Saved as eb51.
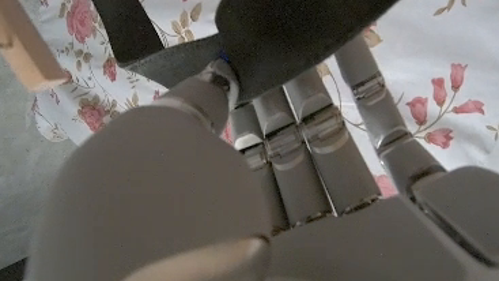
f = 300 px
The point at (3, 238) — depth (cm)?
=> 104.7 cm
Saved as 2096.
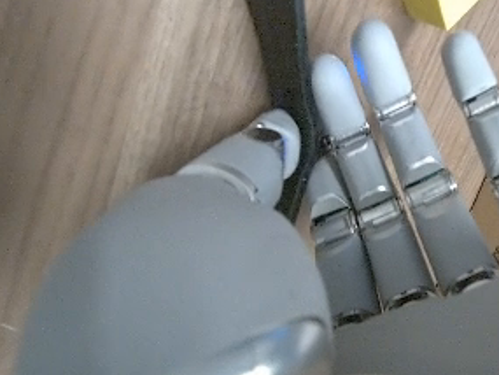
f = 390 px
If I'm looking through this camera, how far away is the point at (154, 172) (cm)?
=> 16.2 cm
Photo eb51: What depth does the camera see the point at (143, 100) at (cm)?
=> 52.7 cm
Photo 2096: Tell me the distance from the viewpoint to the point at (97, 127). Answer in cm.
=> 14.7 cm
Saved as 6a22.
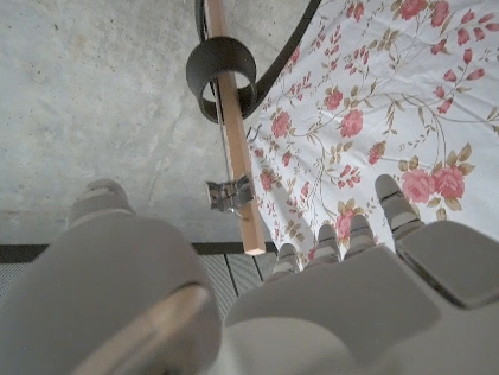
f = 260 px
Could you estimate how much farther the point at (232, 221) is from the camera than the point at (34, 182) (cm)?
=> 54.4 cm
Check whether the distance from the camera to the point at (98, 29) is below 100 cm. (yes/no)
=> Yes
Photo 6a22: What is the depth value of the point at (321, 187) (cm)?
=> 63.3 cm
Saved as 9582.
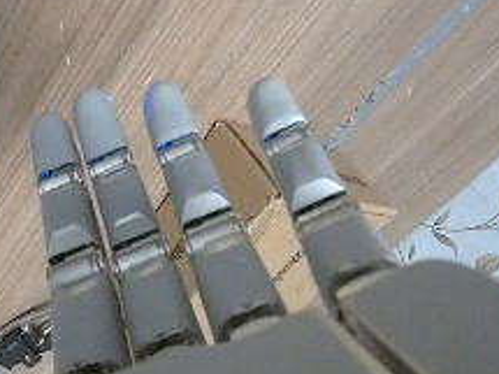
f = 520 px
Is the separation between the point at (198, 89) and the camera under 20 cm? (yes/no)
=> No
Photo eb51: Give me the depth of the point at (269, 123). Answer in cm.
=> 11.7 cm
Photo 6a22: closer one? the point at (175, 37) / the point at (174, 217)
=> The point at (175, 37)
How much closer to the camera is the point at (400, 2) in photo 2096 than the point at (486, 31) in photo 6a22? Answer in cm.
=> 22.5 cm
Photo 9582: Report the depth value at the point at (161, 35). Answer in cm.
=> 28.4 cm
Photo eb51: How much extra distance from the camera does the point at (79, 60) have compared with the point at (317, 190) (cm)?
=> 50.3 cm
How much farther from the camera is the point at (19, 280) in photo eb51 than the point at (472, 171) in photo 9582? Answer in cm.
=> 45.9 cm
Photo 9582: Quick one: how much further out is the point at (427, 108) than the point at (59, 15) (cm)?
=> 25.5 cm
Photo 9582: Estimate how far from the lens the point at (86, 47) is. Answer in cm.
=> 26.0 cm
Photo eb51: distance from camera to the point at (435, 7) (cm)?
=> 28.1 cm
